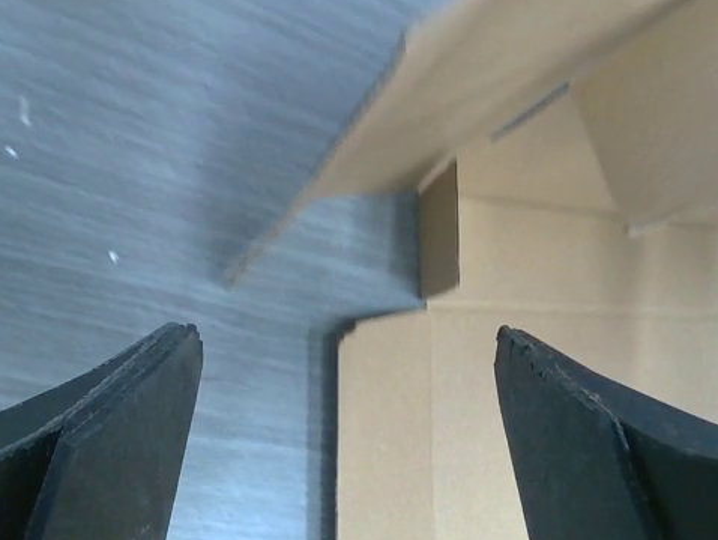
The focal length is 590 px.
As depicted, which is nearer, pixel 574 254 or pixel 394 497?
pixel 394 497

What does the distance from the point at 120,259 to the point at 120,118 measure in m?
0.06

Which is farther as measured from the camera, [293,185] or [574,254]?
[574,254]

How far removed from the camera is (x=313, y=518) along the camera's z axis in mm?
256

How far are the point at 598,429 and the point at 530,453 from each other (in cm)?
4.0

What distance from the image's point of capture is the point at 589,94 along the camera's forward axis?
7.36 inches

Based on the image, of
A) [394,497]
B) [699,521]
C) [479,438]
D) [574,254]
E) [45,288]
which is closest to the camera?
[699,521]

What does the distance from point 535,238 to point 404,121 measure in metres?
0.15

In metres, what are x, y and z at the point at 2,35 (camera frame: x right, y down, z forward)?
(-0.142, -0.093, 0.233)

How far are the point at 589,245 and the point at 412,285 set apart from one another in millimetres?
122

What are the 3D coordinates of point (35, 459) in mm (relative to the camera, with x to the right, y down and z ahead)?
(-43, 25, 77)

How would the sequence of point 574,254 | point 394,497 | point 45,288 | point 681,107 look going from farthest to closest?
point 574,254, point 394,497, point 45,288, point 681,107

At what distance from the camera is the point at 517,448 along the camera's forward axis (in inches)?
5.48

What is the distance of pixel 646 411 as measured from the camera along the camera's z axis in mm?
92

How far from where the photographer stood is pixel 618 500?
8.6 cm

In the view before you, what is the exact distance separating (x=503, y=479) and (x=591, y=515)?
0.21m

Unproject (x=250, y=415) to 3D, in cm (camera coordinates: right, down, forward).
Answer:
(-4.6, 6.2, 25.1)

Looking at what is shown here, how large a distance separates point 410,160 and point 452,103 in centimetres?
5.4

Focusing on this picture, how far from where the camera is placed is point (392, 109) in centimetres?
18.7

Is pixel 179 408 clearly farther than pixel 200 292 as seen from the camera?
No

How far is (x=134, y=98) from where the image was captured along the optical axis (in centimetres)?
25.0

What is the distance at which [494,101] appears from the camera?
206mm

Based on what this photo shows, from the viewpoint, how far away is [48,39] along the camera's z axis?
0.24 m
